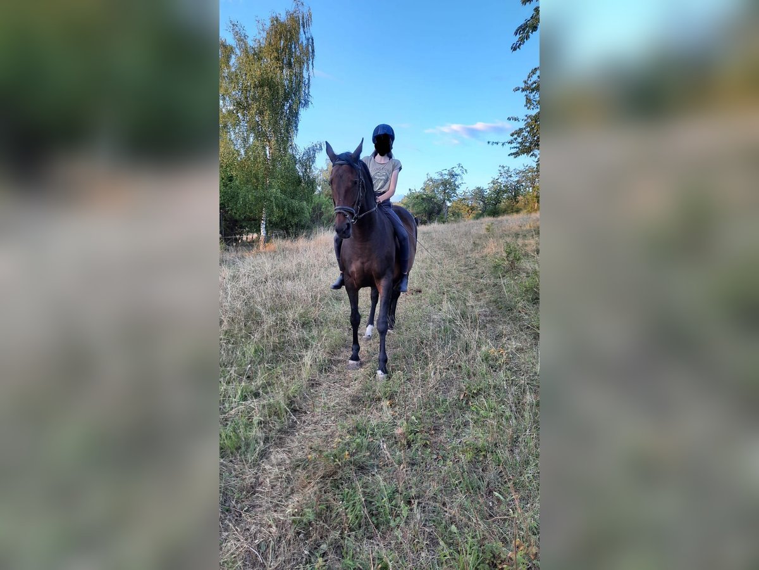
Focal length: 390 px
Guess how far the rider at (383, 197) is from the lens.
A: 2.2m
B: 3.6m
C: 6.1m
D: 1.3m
B: 3.6m
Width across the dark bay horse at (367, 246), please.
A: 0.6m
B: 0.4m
A: 0.6m
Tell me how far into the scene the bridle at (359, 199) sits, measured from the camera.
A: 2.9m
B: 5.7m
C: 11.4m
A: 2.9m
